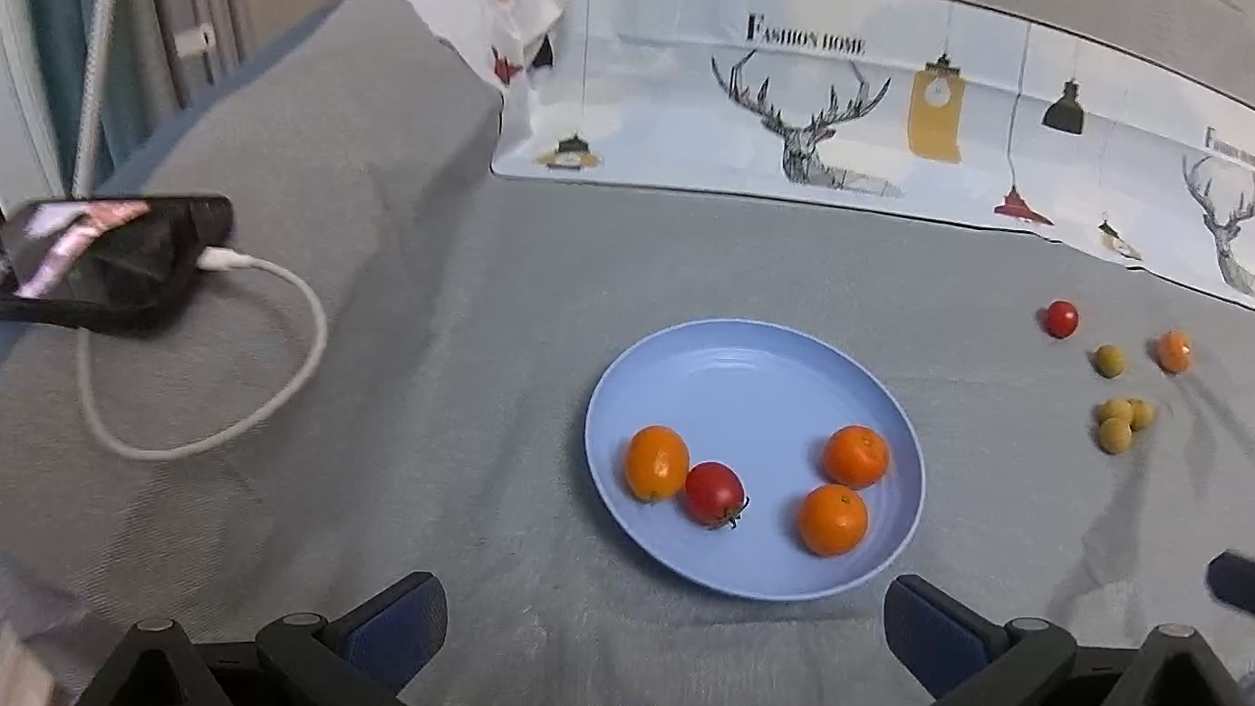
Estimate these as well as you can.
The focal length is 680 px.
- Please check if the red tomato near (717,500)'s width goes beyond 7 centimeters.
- No.
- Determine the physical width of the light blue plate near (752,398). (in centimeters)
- I'd say 19.5 centimeters.
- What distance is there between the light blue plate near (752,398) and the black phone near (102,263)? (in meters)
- It comes to 0.360 meters.
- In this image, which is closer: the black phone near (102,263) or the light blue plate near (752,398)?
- the black phone
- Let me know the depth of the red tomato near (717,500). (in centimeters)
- Roughly 34.3 centimeters.
